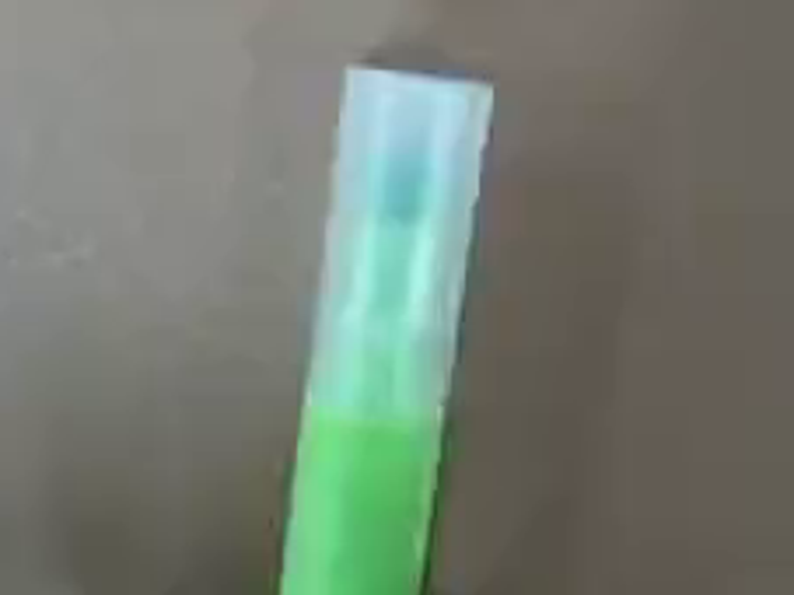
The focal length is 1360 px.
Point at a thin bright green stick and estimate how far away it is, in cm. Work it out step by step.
Position in the image: (358, 519)
Endpoints: (281, 569), (427, 588)
Span in pixels = sqrt((427 - 281)^2 + (588 - 569)^2) = 147 px
Actual span: about 1.6 cm
Depth = focal length * actual span / span in pixels = 1360 * 1.6 / 147 = 14.8 cm
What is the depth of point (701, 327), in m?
0.144
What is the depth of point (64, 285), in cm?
14.4
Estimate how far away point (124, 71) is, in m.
0.141
